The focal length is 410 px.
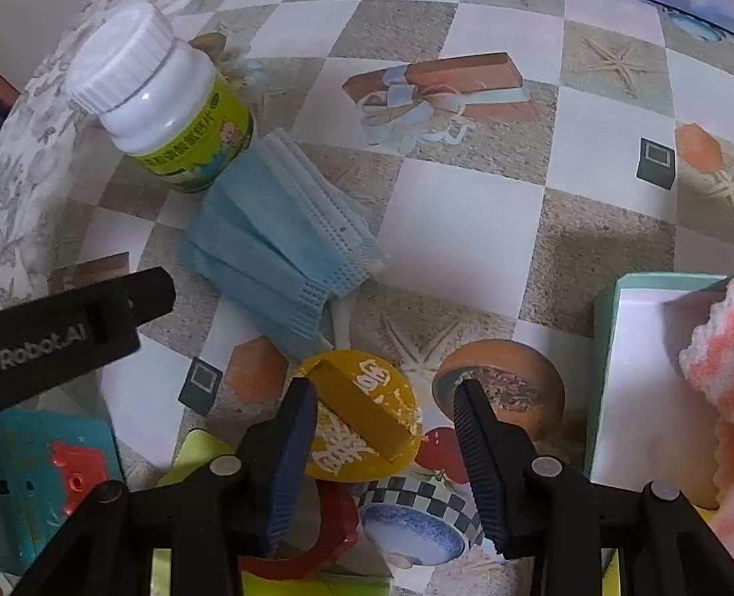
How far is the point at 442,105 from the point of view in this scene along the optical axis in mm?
188

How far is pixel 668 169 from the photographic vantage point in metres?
0.151

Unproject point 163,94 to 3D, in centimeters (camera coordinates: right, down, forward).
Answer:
(-8.3, -8.1, 13.5)

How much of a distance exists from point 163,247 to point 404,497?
0.178 m

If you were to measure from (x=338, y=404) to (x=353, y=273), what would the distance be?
0.174ft

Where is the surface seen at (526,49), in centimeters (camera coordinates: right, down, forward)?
(8.8, -13.7, 18.4)

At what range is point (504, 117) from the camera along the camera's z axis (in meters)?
0.178

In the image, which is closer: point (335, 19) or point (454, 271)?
point (454, 271)

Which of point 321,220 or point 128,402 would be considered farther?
point 128,402

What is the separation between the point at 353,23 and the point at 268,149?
0.388ft

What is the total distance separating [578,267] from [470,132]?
0.268ft

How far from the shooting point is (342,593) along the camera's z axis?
0.126 m

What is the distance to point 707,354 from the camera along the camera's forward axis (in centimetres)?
11.4

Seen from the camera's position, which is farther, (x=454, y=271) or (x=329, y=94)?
(x=329, y=94)

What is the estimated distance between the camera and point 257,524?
0.223 ft

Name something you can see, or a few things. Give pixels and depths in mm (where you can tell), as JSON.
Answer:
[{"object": "white-capped green-label bottle", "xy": [161, 105], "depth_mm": 138}, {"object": "red ring", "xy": [327, 531]}, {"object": "teal toy box", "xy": [34, 471]}, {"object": "yellow round lid", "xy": [361, 425], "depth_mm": 138}, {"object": "folded blue face mask", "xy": [281, 245], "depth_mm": 166}, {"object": "green-rimmed tray", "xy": [604, 365], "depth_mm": 115}]

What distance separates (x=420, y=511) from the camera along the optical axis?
0.148 metres

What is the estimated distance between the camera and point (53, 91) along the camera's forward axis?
12.51 inches
